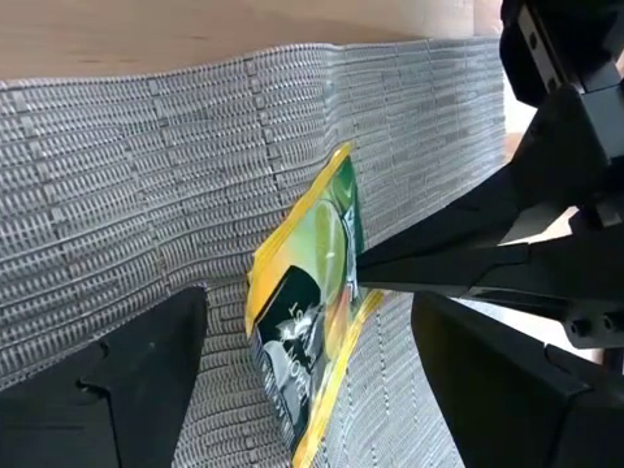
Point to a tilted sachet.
(306,312)
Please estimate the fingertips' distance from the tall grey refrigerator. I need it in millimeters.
Tall grey refrigerator not visible
